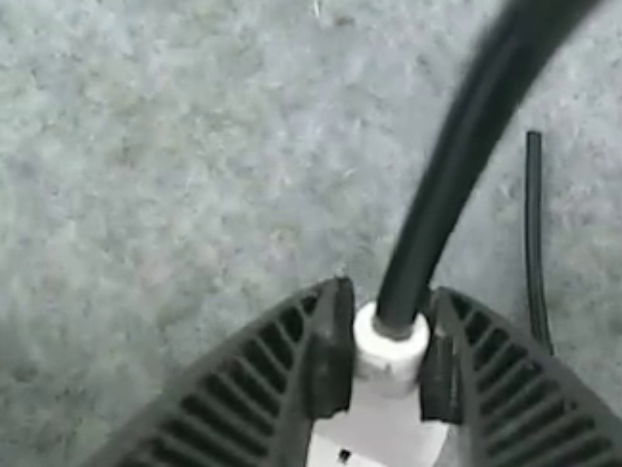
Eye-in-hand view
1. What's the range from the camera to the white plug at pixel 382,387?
128 mm
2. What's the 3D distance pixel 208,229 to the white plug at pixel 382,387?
74 mm
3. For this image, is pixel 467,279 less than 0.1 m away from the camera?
no
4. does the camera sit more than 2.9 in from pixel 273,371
yes
